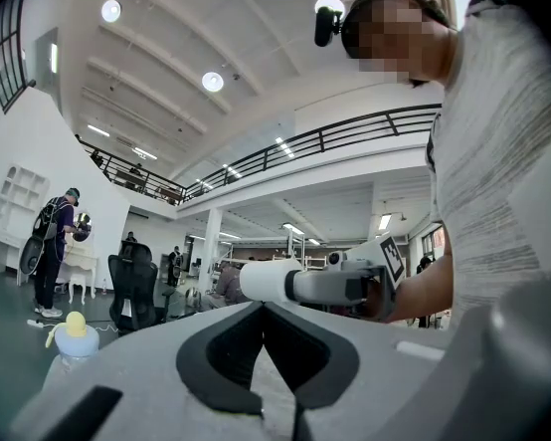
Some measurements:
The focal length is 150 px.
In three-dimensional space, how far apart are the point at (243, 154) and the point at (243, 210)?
About 3.00 meters.
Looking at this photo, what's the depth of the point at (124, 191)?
Close to 3.11 meters.
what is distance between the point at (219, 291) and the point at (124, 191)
Around 4.18 meters.
